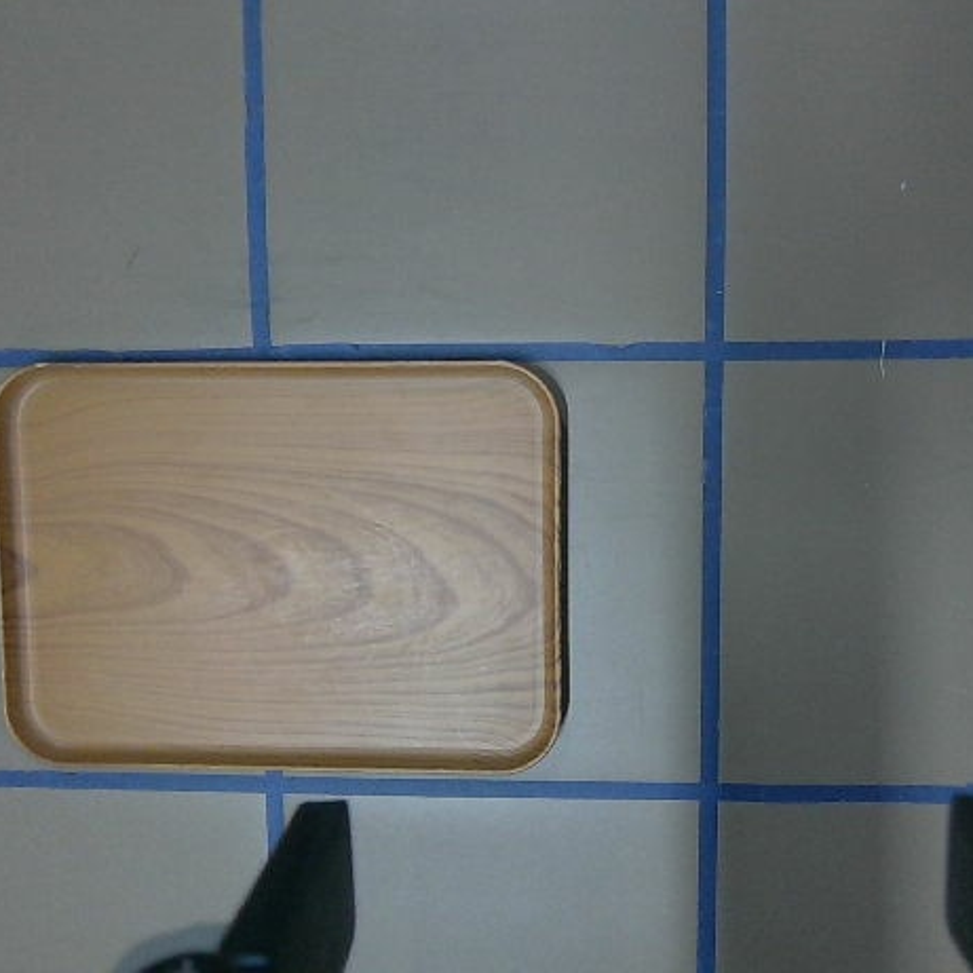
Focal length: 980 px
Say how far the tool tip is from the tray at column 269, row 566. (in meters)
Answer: 0.414 meters.
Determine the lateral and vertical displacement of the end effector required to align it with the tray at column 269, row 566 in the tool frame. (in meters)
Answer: Left: 0.176 meters, then down: 0.035 meters.
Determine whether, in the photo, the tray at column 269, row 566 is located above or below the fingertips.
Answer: Above.
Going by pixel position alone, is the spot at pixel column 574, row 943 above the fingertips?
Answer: No.
